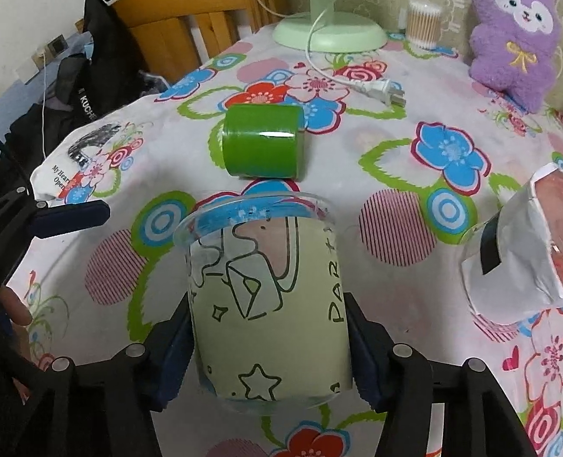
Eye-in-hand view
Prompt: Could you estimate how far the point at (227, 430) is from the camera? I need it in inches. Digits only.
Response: 4.3

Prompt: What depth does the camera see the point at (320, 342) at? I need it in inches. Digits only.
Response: 3.0

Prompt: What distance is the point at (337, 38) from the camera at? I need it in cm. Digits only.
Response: 27.9

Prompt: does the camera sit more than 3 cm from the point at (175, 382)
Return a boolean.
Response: true

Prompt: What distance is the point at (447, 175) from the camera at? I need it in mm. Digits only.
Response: 174

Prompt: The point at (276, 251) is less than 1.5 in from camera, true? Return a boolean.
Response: false

